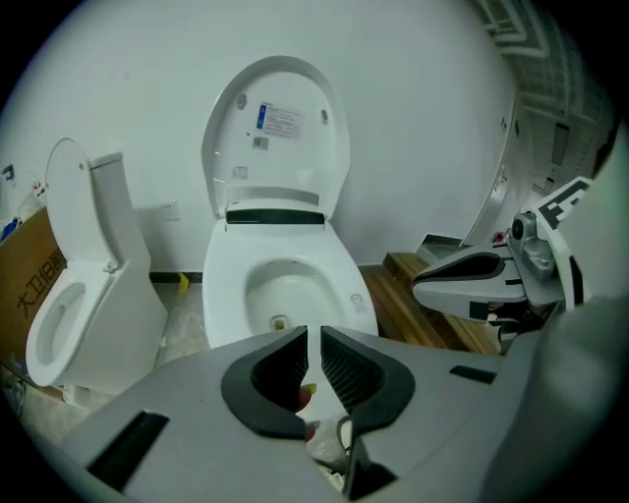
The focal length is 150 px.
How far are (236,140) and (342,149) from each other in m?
0.331

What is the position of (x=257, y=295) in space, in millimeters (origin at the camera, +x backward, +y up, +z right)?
(-482, -146, -193)

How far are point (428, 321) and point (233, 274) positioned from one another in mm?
979

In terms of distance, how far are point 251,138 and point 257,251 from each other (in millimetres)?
343

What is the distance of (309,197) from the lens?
0.507 metres

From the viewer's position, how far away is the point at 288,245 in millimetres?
411

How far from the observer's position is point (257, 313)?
0.466 m

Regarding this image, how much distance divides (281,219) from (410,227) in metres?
0.935

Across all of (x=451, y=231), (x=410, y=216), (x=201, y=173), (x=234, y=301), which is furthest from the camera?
(x=451, y=231)

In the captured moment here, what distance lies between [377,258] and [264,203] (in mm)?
887

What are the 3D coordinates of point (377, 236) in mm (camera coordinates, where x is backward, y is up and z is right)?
(-898, 106, 411)

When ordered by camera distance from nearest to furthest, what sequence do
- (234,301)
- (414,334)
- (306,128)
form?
1. (234,301)
2. (306,128)
3. (414,334)

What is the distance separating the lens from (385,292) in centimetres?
83.6

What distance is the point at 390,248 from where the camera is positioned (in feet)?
3.283

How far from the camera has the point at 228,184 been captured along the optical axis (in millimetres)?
386

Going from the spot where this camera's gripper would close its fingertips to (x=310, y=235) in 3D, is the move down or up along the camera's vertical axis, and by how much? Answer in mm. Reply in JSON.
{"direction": "up", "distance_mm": 108}

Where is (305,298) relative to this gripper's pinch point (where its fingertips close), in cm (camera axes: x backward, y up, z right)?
(-42.5, -11.5, -3.8)

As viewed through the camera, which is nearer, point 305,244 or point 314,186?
point 305,244

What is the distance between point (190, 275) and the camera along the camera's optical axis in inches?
27.39

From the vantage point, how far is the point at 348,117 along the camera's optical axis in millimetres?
466

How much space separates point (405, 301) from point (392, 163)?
776 mm

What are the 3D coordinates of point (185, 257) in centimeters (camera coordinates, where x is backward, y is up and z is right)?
(-63.2, -2.6, -66.6)

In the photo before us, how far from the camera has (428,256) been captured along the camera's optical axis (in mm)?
1024

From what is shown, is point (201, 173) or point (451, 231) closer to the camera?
point (201, 173)

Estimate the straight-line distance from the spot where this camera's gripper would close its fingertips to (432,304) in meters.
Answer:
0.101

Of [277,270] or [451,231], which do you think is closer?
[277,270]

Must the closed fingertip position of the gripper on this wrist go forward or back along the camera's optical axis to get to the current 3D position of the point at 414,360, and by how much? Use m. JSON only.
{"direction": "back", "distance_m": 0.060}
